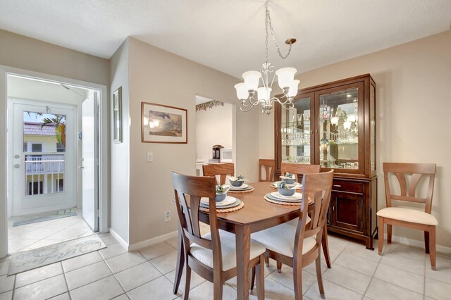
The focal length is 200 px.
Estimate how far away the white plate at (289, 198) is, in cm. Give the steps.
Edge pixels: (270, 194), (302, 195)
Physical span ≈ 25.2 cm
Apparent span = sqrt((302 - 270)^2 + (195 - 194)^2) = 32 px
Distance from the camera = focal length * physical span / apparent span = 200 * 25.2 / 32 = 157.5 cm
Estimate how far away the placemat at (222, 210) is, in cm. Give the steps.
Edge pixels: (199, 210), (244, 204)
Physical span ≈ 29.9 cm
Apparent span = sqrt((244 - 199)^2 + (210 - 204)^2) = 45 px
Distance from the camera = focal length * physical span / apparent span = 200 * 29.9 / 45 = 132.9 cm
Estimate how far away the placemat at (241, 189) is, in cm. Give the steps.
Edge pixels: (228, 191), (254, 188)
Physical span ≈ 24.1 cm
Apparent span = sqrt((254 - 228)^2 + (191 - 188)^2) = 26 px
Distance from the camera = focal length * physical span / apparent span = 200 * 24.1 / 26 = 185.4 cm
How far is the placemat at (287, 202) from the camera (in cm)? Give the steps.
Edge pixels: (265, 200), (312, 202)
Physical span ≈ 35.2 cm
Apparent span = sqrt((312 - 265)^2 + (202 - 200)^2) = 47 px
Distance from the camera = focal length * physical span / apparent span = 200 * 35.2 / 47 = 149.8 cm
